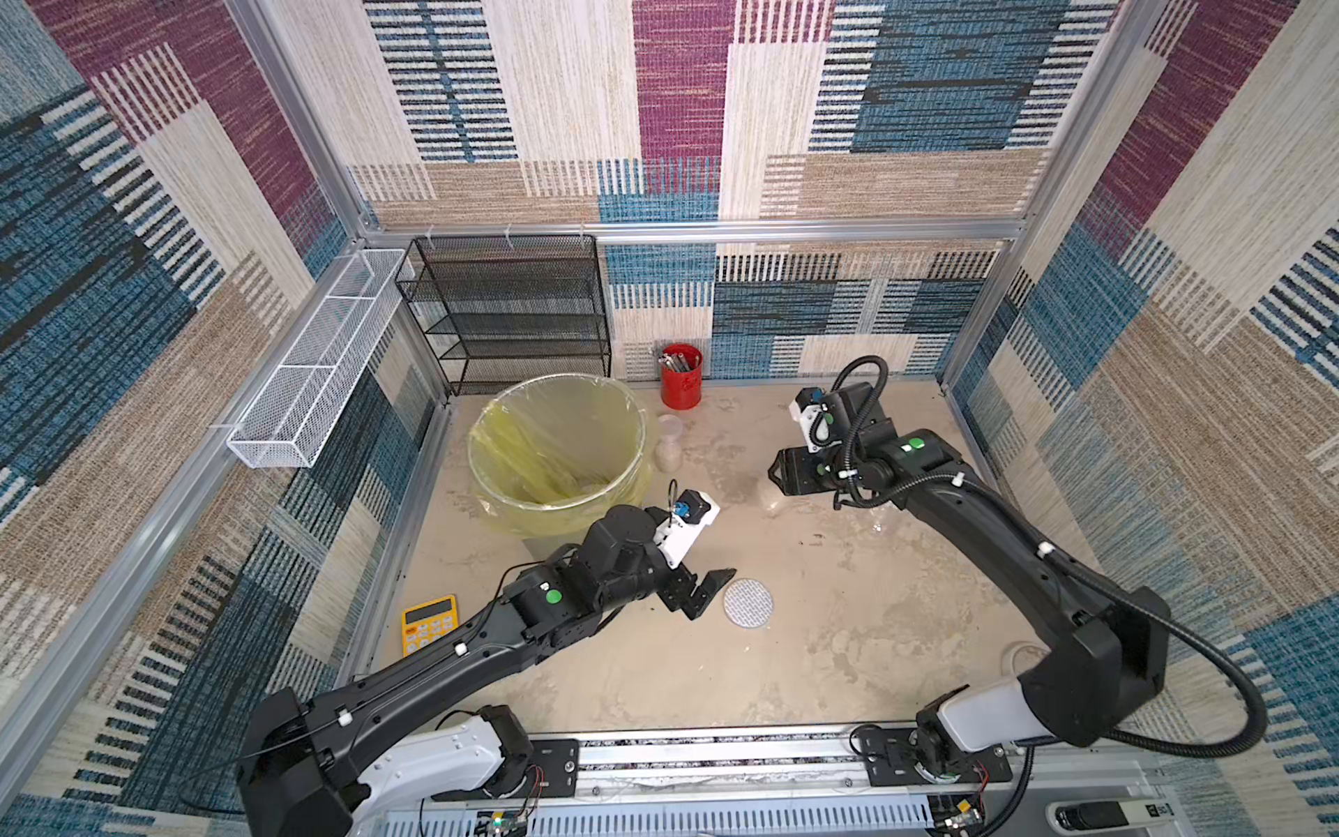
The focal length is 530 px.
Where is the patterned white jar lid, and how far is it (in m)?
(747, 602), 0.893 m
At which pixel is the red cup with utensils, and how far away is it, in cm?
(681, 364), 105.8 cm
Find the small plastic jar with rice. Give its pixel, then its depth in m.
(669, 451), 1.041 m
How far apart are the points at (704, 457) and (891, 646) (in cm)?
48.2
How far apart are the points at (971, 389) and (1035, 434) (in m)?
0.233
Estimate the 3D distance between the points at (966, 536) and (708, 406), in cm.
73.2
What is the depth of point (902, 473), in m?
0.550
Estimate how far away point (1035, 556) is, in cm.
46.8
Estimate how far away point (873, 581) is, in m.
0.930
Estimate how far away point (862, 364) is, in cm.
69.7
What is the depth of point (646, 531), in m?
0.557
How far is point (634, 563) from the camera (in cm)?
55.9
